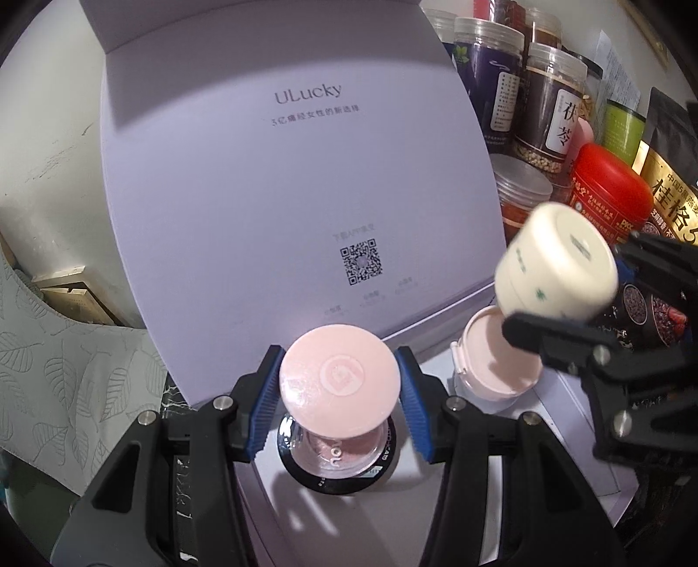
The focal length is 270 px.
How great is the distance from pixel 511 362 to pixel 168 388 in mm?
251

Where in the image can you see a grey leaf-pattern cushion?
(53, 367)

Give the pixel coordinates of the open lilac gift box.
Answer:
[580,440]

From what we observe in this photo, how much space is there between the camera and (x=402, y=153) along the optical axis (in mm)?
126

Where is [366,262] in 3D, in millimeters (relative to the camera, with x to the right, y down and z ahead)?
(13, -8, 130)

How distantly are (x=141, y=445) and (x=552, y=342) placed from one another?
14.0cm

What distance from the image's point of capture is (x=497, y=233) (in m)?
0.156

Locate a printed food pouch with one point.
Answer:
[671,187]

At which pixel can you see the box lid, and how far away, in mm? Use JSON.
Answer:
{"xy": [284, 174], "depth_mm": 112}

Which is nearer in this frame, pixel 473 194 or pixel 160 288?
pixel 160 288

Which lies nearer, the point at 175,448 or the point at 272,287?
the point at 175,448

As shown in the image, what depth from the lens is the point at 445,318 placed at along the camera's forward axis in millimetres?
160

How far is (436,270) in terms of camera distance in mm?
144

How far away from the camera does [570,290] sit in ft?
0.223

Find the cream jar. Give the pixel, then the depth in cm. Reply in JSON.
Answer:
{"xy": [558, 265], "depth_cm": 7.0}

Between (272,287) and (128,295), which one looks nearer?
(272,287)

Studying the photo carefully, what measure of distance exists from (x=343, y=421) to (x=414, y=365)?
3.5cm

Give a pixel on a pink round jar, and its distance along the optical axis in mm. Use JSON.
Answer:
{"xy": [340, 384], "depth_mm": 96}

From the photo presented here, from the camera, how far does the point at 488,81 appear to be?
0.439ft

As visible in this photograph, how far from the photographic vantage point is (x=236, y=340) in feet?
0.384

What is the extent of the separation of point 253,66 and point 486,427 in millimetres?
176

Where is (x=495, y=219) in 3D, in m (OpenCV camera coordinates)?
(0.103, -0.040, 0.154)

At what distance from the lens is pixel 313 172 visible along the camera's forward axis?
115mm
